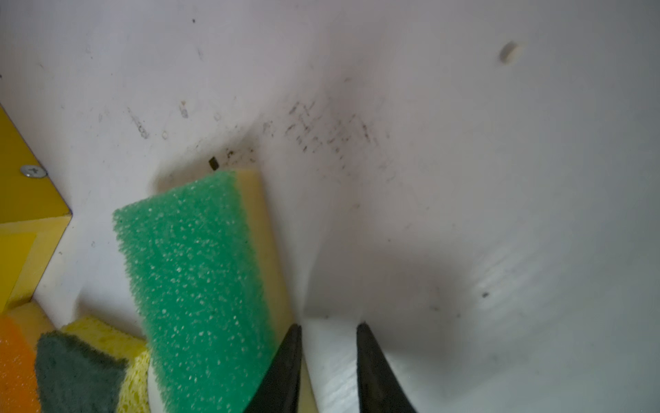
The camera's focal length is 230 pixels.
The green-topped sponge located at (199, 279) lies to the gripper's left.
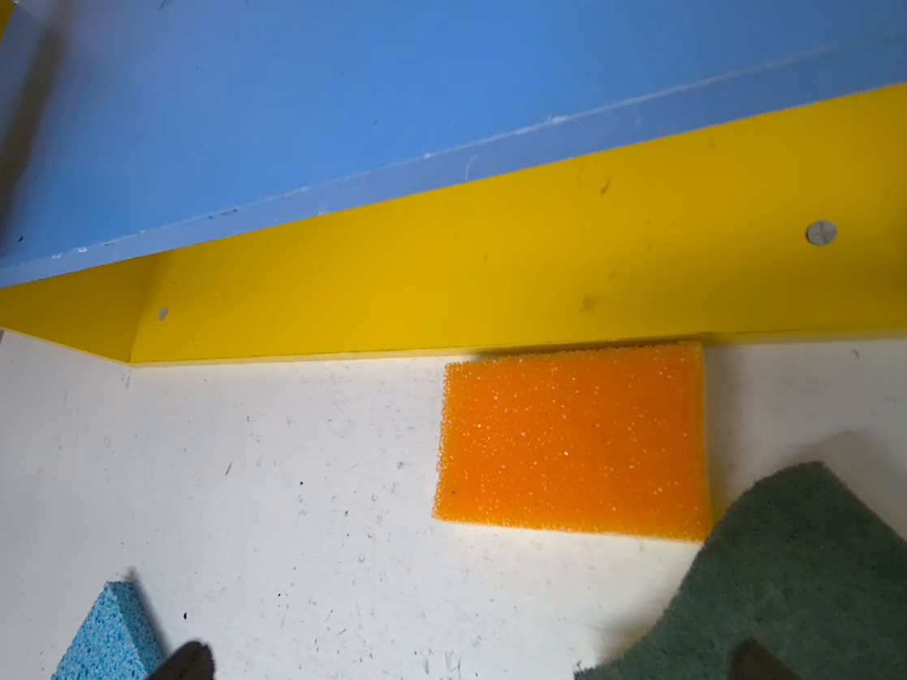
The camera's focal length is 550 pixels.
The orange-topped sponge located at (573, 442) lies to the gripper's right.
